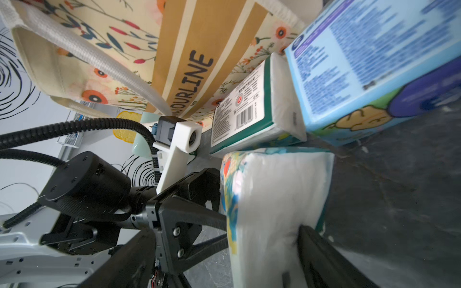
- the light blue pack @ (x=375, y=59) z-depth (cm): 9.3
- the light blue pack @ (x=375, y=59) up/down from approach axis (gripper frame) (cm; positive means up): +8.7
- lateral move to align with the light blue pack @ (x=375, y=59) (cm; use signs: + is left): -8.5
